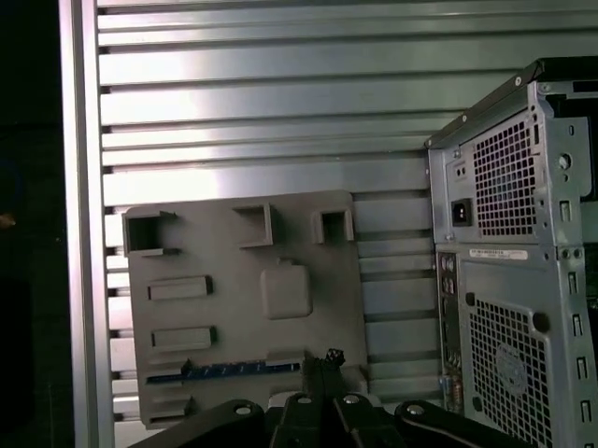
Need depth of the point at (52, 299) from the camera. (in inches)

45.0

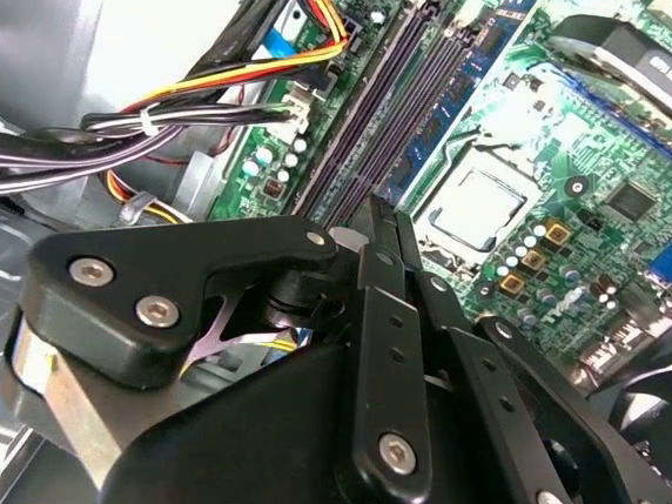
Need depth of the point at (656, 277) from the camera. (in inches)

10.1

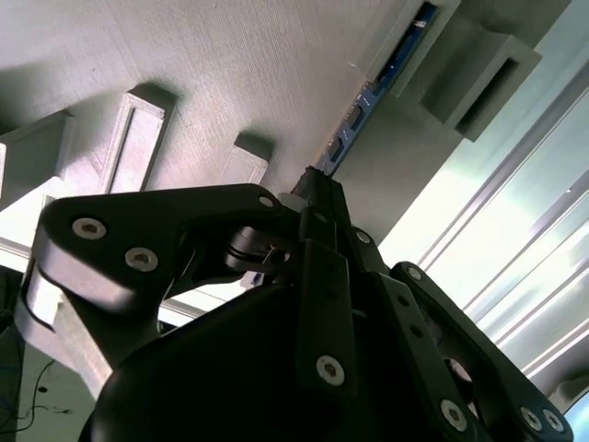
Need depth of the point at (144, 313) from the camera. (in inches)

2.8

